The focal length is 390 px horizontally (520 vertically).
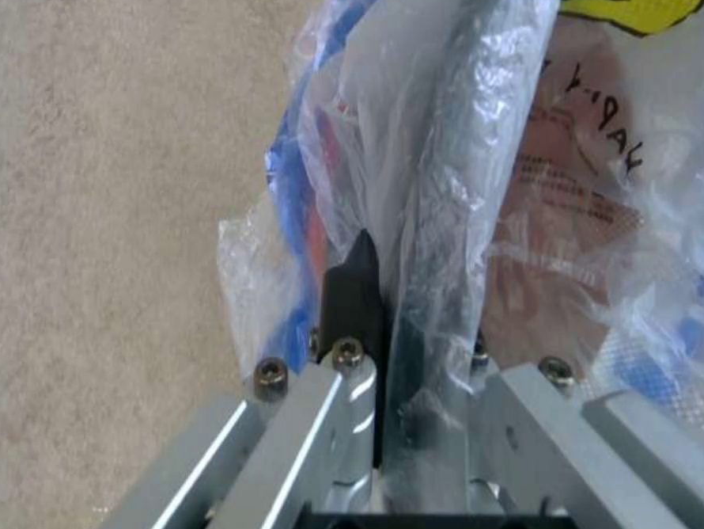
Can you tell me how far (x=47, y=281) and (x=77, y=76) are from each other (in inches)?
6.09

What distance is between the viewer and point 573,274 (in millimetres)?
209

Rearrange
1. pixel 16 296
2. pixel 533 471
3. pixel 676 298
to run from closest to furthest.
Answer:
pixel 533 471 → pixel 676 298 → pixel 16 296

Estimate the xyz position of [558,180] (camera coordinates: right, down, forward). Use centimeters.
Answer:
(11.4, -3.5, 21.2)

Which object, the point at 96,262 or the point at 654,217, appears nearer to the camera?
the point at 654,217

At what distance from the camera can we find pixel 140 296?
1.300 ft

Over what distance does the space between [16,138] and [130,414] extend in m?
0.23

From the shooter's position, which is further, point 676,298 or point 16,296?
point 16,296

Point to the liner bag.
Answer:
(445, 174)

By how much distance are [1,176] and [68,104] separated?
0.08 meters

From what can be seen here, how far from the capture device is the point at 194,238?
411 mm

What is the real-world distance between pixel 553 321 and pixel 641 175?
0.07 metres

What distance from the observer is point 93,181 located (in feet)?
1.25

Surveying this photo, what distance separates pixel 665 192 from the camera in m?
0.19

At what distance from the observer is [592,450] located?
0.214 feet

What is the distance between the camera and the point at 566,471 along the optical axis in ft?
0.21

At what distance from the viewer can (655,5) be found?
6.20 inches

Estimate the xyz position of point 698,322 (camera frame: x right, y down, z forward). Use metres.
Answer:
(0.169, 0.021, 0.187)
